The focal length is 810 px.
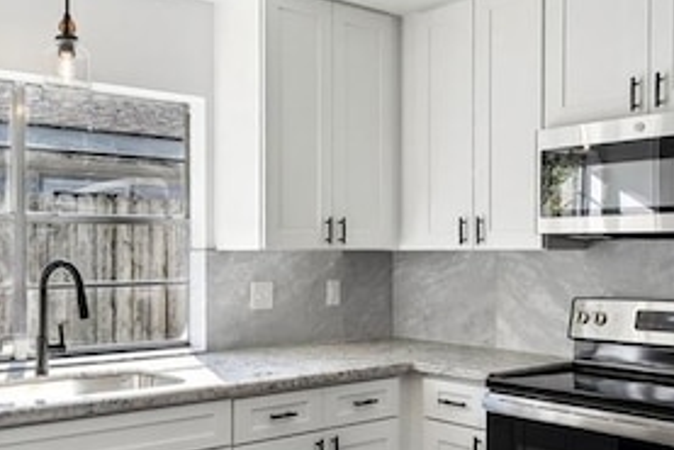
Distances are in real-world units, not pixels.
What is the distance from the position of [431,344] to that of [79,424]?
2019 mm

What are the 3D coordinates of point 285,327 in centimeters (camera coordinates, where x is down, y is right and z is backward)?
(46, -24, -367)

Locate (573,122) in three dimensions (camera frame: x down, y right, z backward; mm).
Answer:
(-365, 816, -3129)

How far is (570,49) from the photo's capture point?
3148 millimetres

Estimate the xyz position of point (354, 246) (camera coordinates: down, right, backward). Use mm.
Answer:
(94, 54, -3502)

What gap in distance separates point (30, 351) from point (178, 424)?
768 millimetres

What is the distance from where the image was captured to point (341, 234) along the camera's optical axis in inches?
136

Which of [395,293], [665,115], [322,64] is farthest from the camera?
[395,293]

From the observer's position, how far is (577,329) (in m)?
3.36

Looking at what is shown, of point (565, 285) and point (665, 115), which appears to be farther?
point (565, 285)

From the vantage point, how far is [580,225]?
3.03m

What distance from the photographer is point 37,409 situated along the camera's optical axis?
2110mm

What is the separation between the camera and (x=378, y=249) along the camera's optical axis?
3702 mm

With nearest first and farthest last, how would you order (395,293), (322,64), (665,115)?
1. (665,115)
2. (322,64)
3. (395,293)

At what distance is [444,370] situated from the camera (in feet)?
10.3

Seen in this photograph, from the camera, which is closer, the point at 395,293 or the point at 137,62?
the point at 137,62

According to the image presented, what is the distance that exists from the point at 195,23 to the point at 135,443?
5.86ft

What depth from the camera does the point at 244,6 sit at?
3248 mm

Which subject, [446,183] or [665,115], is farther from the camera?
[446,183]

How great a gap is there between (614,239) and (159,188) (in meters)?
1.78

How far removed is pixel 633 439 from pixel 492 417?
0.49 meters

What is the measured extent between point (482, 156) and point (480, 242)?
34 centimetres

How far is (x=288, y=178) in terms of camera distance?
3.26m
